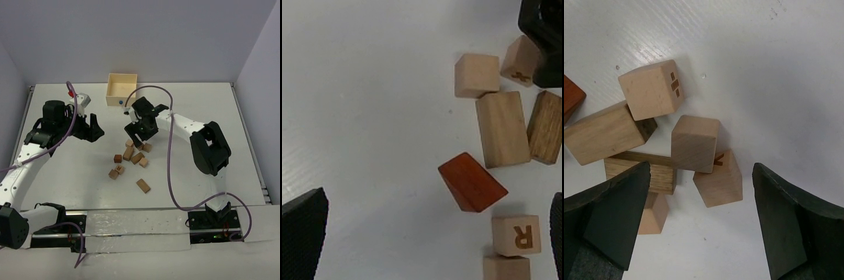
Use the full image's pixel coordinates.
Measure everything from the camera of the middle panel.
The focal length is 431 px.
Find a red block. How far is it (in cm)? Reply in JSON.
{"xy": [472, 180], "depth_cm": 34.3}
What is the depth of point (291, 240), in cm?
11.8
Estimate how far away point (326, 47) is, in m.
0.35
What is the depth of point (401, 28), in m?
0.36
